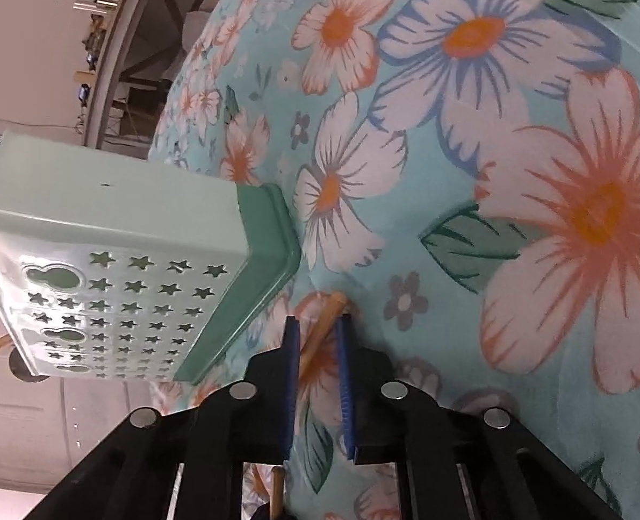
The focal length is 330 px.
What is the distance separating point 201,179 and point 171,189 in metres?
0.02

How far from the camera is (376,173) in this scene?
0.10 meters

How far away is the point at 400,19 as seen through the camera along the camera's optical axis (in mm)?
87

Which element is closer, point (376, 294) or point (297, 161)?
point (376, 294)

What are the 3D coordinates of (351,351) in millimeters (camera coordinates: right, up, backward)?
(9, -27, -94)

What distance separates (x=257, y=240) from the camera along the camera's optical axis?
0.14 metres

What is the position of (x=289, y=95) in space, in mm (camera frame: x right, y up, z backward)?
(-15, 77, -142)

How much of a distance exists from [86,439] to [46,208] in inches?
73.17

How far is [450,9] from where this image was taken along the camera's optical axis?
71 millimetres

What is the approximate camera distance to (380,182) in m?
0.10

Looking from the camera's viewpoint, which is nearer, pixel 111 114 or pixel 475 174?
pixel 475 174

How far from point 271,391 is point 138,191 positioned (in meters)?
0.09

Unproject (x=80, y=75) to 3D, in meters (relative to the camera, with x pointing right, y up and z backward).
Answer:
(-0.997, 0.742, -0.933)

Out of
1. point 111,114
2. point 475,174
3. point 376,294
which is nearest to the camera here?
point 475,174

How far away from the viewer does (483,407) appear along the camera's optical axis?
0.224ft

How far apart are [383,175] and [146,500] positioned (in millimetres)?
105

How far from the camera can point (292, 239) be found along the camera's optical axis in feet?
0.46

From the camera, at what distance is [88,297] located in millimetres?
119

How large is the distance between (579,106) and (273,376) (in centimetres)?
10.3

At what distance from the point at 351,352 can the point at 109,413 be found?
1.90 metres

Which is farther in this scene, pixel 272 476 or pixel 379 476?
pixel 272 476

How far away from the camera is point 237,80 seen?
18.9 cm

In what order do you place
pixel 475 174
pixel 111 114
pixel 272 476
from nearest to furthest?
pixel 475 174 < pixel 272 476 < pixel 111 114
